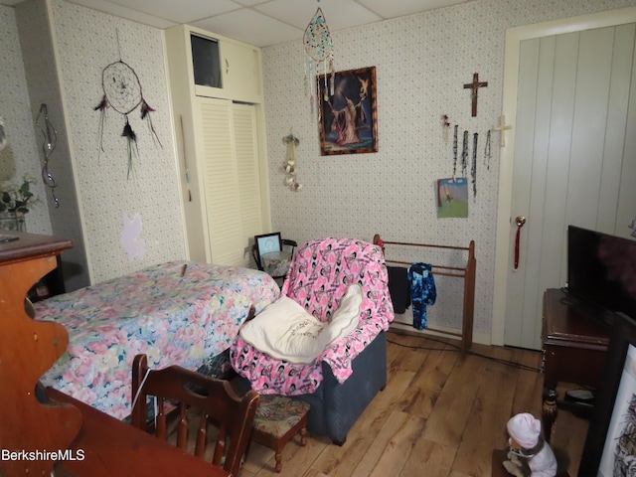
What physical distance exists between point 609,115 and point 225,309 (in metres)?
2.62

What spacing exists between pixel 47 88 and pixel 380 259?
91.0 inches

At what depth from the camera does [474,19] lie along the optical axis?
280cm

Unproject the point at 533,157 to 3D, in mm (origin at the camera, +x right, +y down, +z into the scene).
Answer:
(1462, -550, 2773)

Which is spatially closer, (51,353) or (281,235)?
(51,353)

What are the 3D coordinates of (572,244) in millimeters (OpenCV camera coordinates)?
(1214, 31, 1943)

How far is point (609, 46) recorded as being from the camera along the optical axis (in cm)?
247

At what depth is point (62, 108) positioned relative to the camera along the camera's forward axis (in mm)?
2490

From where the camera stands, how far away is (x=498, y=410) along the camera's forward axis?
2340mm

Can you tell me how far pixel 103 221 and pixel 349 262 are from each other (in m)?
1.69

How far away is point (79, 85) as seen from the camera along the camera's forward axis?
2582 millimetres

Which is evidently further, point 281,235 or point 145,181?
point 281,235

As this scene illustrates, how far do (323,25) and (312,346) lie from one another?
1.87m

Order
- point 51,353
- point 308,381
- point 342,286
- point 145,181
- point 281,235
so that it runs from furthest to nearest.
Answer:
point 281,235 > point 145,181 > point 342,286 > point 308,381 > point 51,353

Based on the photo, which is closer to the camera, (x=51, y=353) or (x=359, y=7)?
(x=51, y=353)

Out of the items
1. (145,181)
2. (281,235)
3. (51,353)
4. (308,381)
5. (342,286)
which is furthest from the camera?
(281,235)

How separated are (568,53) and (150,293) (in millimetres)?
2942

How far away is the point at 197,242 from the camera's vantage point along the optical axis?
11.0 feet

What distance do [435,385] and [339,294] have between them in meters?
0.88

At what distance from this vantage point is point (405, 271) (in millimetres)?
3021

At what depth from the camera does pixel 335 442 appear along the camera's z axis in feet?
6.96

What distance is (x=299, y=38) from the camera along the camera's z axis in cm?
343

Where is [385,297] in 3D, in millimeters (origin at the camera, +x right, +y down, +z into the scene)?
(411, 363, 2502)
